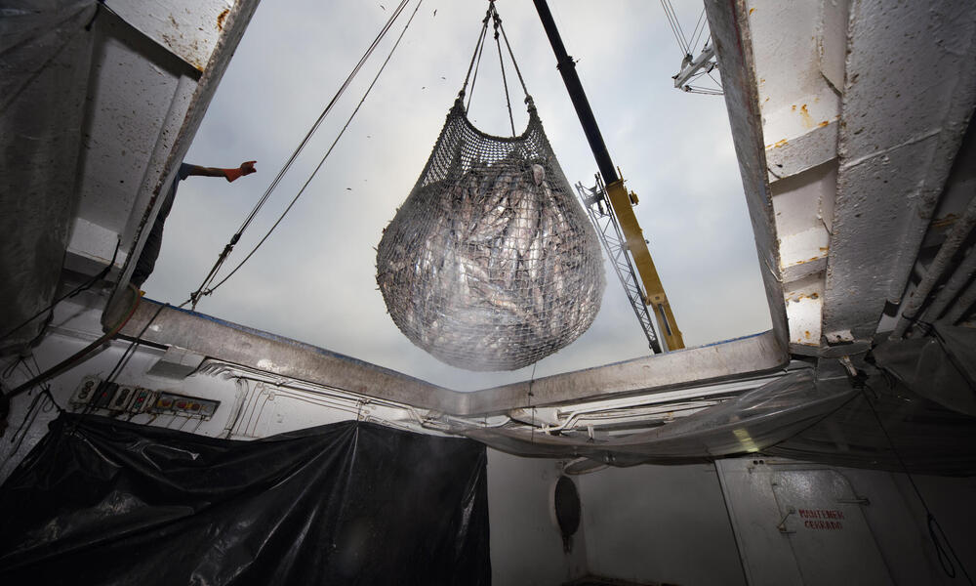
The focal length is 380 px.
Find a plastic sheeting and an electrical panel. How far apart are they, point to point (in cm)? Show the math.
Plastic sheeting: at (694, 431), depth: about 334.6 cm
Electrical panel: at (140, 400), depth: about 305.0 cm
Offset across the image: about 458.8 cm
Depth offset = 334.6 - 305.0 = 29.6 cm
Distance = sqrt(offset across the image^2 + depth offset^2) = sqrt(458.8^2 + 29.6^2) = 459.8 cm
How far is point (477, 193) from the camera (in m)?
2.583
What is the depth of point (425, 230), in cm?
259.2
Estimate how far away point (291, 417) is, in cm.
385.4
